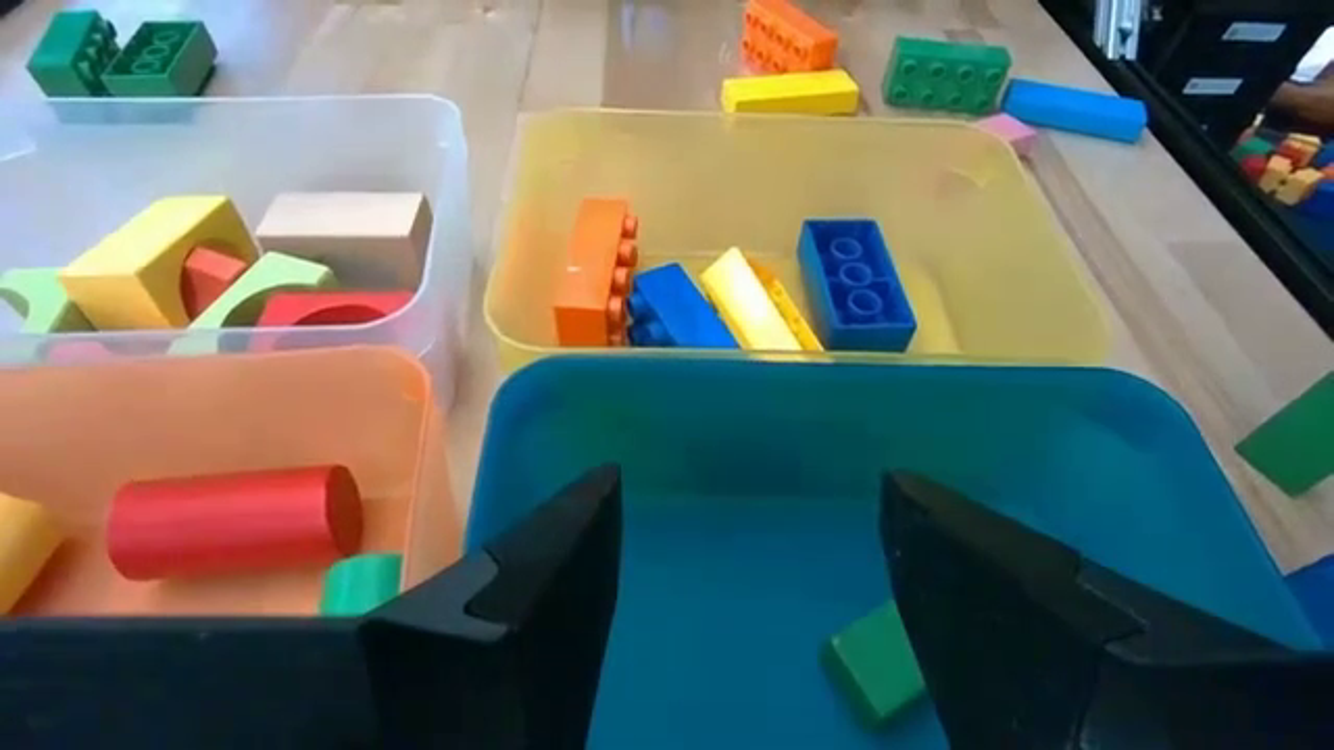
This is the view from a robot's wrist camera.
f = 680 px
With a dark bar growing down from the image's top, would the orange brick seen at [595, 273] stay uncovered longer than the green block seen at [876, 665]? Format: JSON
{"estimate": "no"}
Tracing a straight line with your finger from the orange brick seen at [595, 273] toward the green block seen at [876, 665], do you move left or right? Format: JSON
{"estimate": "right"}
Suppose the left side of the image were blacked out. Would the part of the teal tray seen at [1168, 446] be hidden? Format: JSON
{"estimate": "no"}
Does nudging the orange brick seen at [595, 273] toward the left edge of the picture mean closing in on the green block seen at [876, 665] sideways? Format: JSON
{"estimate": "no"}
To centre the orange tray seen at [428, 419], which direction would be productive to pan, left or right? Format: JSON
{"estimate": "left"}
